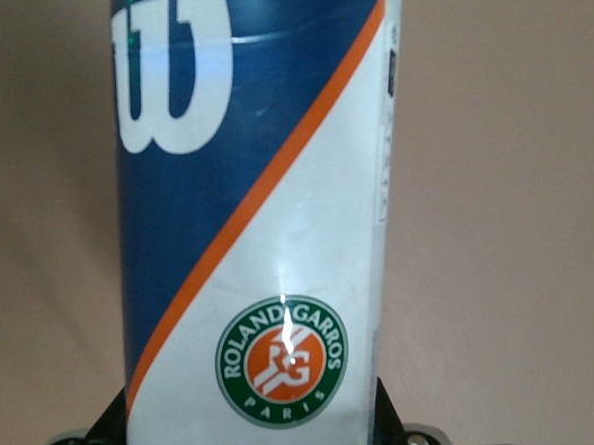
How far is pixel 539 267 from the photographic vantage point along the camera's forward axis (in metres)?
0.336

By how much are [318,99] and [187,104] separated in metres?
0.026

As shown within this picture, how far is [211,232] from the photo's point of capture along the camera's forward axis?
90 mm

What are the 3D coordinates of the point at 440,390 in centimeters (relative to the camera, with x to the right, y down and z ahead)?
(11.2, 13.1, 34.0)

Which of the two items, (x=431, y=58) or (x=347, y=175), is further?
(x=431, y=58)

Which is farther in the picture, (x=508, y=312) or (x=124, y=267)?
(x=508, y=312)

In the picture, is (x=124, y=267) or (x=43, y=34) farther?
(x=43, y=34)

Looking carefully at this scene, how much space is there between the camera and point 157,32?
8.6cm

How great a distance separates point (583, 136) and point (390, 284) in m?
0.180

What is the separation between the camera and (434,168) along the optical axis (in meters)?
0.323

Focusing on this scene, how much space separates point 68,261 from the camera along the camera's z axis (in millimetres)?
308

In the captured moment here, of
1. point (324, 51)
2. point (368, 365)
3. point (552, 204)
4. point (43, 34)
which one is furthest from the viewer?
point (552, 204)

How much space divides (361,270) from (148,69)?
0.063m

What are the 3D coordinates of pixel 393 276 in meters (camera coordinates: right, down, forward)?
(0.072, 0.041, 0.328)

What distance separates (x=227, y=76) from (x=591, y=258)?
35.4 centimetres

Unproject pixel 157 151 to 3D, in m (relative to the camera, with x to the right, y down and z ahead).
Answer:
(-0.029, -0.015, 0.090)

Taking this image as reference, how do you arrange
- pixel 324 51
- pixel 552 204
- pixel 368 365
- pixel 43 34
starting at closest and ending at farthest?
pixel 324 51
pixel 368 365
pixel 43 34
pixel 552 204

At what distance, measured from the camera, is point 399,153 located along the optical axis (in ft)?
1.050

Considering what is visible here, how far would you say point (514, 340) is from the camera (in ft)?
1.117

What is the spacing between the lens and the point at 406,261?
328mm

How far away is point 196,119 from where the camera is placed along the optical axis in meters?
0.087

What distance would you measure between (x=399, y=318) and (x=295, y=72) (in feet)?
0.910

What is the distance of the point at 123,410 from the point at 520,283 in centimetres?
30.6
